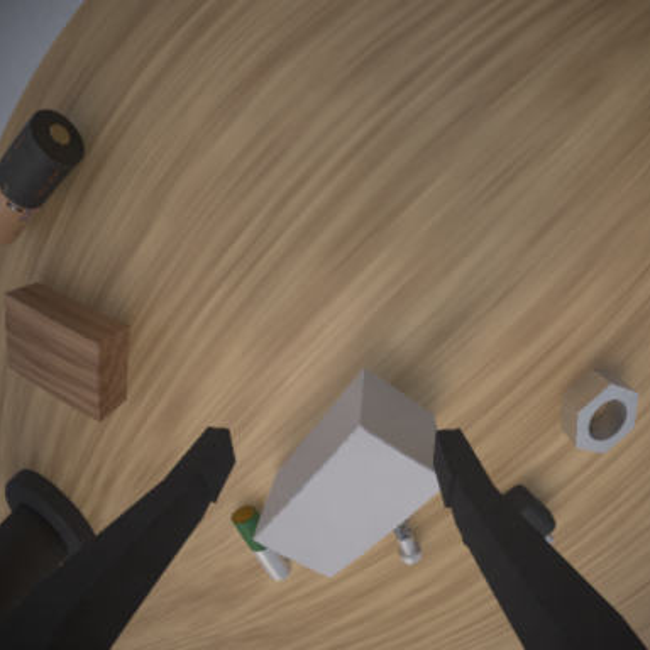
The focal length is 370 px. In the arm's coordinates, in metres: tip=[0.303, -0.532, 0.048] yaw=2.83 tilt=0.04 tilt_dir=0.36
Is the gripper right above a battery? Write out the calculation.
Battery: pixel (268, 557)
Going straight down, the gripper lands at: (345, 374)
Error right in the picture ≈ -0.044 m
Error up in the picture ≈ -0.105 m
Picture right, in the arm's axes = (cos(yaw), sin(yaw)) = (cos(2.83), sin(2.83)) = (-0.952, 0.307)
Picture up, in the arm's axes = (-sin(yaw), cos(yaw)) = (-0.307, -0.952)
Move = error right · picture right + error up · picture up = -0.044 · (-0.952, 0.307) + (-0.105) · (-0.307, -0.952) = (0.074, 0.086) m
New position = tip + move = (0.303, -0.532) + (0.074, 0.086) = (0.377, -0.446) m
Distance to move = √(0.074² + 0.086²) = 0.113 m
Lined up (within 0.02 m)? 0.113 ≥ 0.02, so no
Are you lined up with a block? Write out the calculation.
Block: pixel (351, 478)
Going straight down, the gripper lands at: (345, 374)
Error right in the picture ≈ 0.005 m
Error up in the picture ≈ -0.016 m
Picture right, in the arm's axes = (cos(yaw), sin(yaw)) = (cos(2.83), sin(2.83)) = (-0.952, 0.307)
Picture up, in the arm's axes = (-sin(yaw), cos(yaw)) = (-0.307, -0.952)
Move = error right · picture right + error up · picture up = 0.005 · (-0.952, 0.307) + (-0.016) · (-0.307, -0.952) = (0.000, 0.017) m
New position = tip + move = (0.303, -0.532) + (0.000, 0.017) = (0.303, -0.515) m
Distance to move = √(0.000² + 0.017²) = 0.017 m
Lined up (within 0.02 m)? 0.017 < 0.02, so yes
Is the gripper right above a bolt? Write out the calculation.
Bolt: pixel (408, 547)
Going straight down, the gripper lands at: (345, 374)
Error right in the picture ≈ 0.029 m
Error up in the picture ≈ -0.094 m
Picture right, in the arm's axes = (cos(yaw), sin(yaw)) = (cos(2.83), sin(2.83)) = (-0.952, 0.307)
Picture up, in the arm's axes = (-sin(yaw), cos(yaw)) = (-0.307, -0.952)
Move = error right · picture right + error up · picture up = 0.029 · (-0.952, 0.307) + (-0.094) · (-0.307, -0.952) = (0.001, 0.098) m
New position = tip + move = (0.303, -0.532) + (0.001, 0.098) = (0.304, -0.434) m
Distance to move = √(0.001² + 0.098²) = 0.098 m
Lined up (within 0.02 m)? 0.098 ≥ 0.02, so no
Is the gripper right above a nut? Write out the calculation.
Nut: pixel (610, 417)
Going straight down, the gripper lands at: (345, 374)
Error right in the picture ≈ 0.122 m
Error up in the picture ≈ -0.021 m
Picture right, in the arm's axes = (cos(yaw), sin(yaw)) = (cos(2.83), sin(2.83)) = (-0.952, 0.307)
Picture up, in the arm's axes = (-sin(yaw), cos(yaw)) = (-0.307, -0.952)
Move = error right · picture right + error up · picture up = 0.122 · (-0.952, 0.307) + (-0.021) · (-0.307, -0.952) = (-0.110, 0.057) m
New position = tip + move = (0.303, -0.532) + (-0.110, 0.057) = (0.193, -0.475) m
Distance to move = √((-0.110)² + 0.057²) = 0.124 m
Lined up (within 0.02 m)? 0.124 ≥ 0.02, so no
